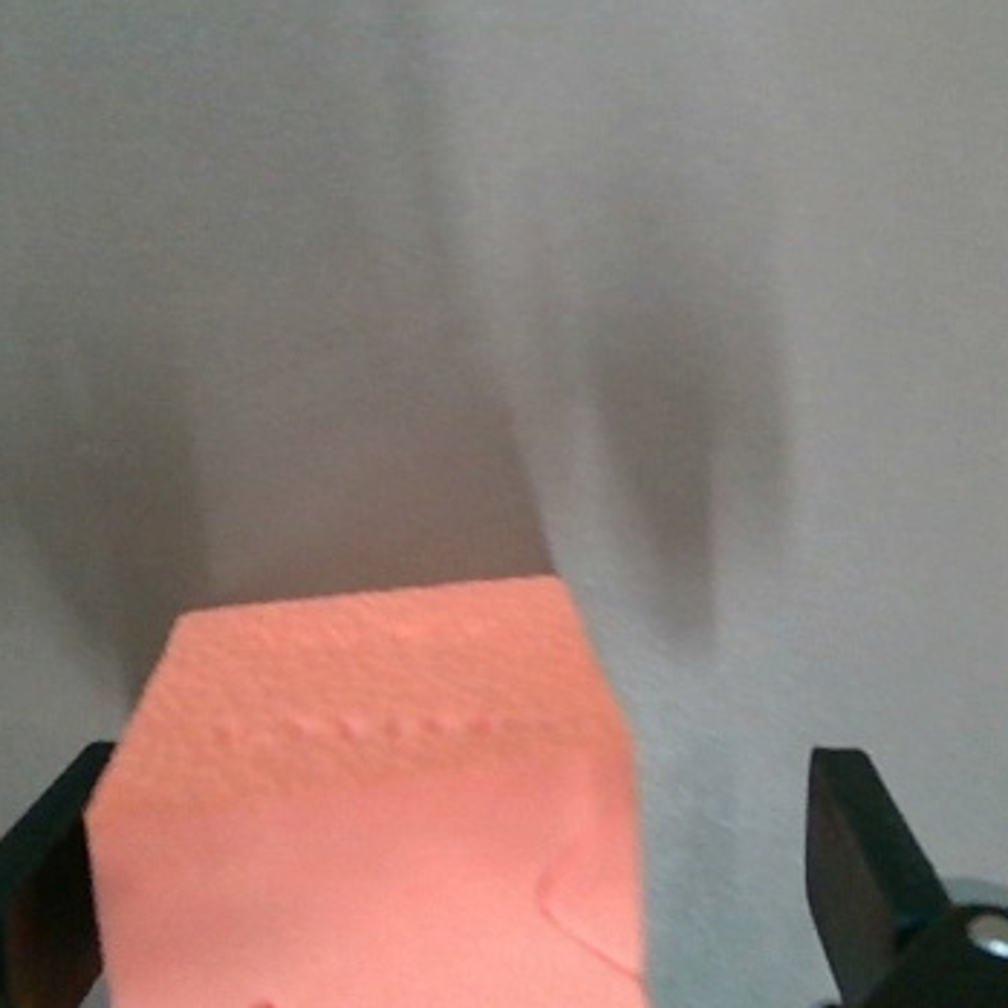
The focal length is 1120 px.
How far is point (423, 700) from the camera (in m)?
0.133
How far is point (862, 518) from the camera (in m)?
0.187
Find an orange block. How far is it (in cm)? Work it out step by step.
Location: (362, 815)
Opposite edges: (92, 857), (634, 824)
Apparent size = sqrt((634 - 92)^2 + (857 - 824)^2) = 543 px
True size ≈ 5.6 cm
Depth = focal length * true size / apparent size = 1120 * 5.6 / 543 = 11.6 cm
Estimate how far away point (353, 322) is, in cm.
17.1
